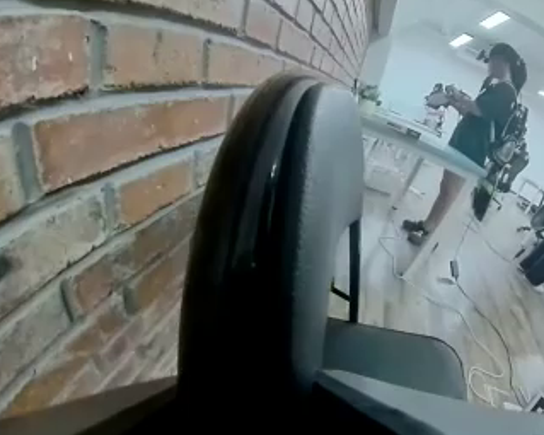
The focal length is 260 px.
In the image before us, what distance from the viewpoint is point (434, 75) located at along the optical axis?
10.503 ft

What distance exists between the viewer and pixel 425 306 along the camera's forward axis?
1342mm

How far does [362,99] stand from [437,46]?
3.005 metres

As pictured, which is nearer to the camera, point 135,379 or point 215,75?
point 215,75

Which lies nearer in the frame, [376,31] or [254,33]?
[254,33]

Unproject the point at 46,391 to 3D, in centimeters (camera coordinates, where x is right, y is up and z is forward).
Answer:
(-20.1, -14.9, 15.1)

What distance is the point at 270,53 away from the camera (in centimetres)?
36.4

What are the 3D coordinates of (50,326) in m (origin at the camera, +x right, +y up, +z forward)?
(-0.174, -0.081, 0.151)

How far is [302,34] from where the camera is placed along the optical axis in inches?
18.02

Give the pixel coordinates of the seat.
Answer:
(394,360)

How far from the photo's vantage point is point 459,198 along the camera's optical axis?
1.214 metres

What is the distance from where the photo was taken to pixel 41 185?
0.411 feet

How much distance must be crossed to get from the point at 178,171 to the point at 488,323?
2.022 meters

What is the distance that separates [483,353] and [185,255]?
67.27 inches

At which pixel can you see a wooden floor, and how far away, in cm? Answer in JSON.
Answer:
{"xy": [437, 304], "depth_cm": 138.5}

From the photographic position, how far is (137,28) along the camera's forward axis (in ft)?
0.489

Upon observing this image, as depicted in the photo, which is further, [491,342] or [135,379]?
[491,342]

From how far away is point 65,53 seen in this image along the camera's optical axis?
0.111m

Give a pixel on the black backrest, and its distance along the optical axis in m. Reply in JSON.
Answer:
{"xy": [254, 261], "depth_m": 0.076}
